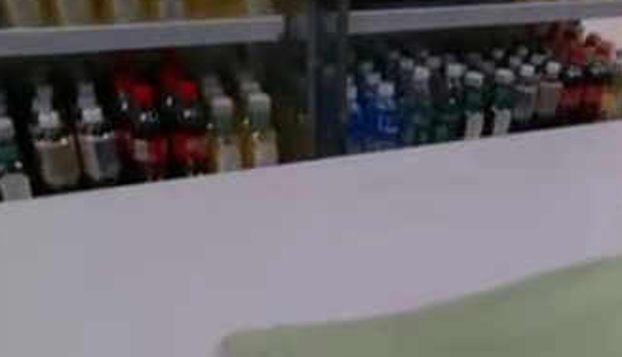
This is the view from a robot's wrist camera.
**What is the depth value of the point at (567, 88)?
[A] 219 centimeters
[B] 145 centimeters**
B

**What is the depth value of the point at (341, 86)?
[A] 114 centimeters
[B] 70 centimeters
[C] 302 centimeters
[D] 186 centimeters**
A

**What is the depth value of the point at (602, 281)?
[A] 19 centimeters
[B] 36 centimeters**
B

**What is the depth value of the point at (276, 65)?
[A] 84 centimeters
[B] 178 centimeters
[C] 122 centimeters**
C

